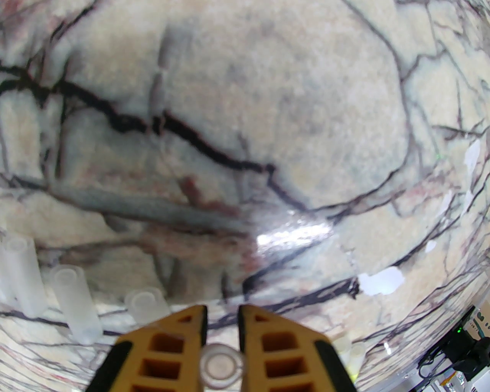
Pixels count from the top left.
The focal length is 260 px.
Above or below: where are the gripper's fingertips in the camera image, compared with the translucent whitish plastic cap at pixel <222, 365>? above
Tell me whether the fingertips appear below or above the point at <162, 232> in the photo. below
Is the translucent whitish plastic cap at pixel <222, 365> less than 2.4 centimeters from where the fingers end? no
